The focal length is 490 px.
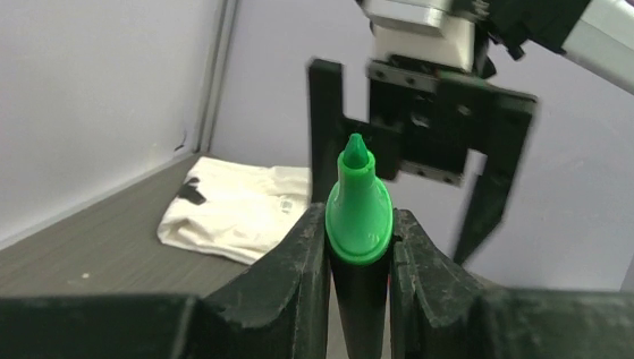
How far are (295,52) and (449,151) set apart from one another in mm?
616

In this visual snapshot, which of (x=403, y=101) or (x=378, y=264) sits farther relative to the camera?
(x=403, y=101)

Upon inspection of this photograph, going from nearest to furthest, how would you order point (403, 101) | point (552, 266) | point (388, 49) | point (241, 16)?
point (388, 49) < point (403, 101) < point (552, 266) < point (241, 16)

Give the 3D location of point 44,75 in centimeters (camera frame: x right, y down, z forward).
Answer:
(-33.5, -13.0, 63.2)

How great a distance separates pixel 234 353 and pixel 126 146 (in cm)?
85.2

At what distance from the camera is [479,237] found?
29.7 cm

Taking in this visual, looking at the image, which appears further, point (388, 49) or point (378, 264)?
point (388, 49)

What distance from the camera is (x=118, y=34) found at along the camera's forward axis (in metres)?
0.715

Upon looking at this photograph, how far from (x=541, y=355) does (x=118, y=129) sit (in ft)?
2.762

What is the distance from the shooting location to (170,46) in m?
0.830

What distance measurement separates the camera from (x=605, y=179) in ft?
2.477

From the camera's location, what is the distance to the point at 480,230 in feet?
0.968

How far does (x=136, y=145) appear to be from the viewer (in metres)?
0.863

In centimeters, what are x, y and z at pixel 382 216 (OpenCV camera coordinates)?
(1.6, 0.9, 11.4)

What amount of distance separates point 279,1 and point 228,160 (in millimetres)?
341

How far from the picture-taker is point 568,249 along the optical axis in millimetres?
819

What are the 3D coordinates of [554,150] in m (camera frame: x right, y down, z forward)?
(0.390, -0.048, 0.770)

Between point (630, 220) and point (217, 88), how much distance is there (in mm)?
779

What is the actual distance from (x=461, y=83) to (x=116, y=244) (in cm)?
57.8

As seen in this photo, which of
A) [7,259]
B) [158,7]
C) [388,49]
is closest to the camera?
[388,49]

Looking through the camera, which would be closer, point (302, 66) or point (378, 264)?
point (378, 264)

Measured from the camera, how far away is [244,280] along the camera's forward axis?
0.295 ft

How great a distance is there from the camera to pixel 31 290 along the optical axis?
0.608m
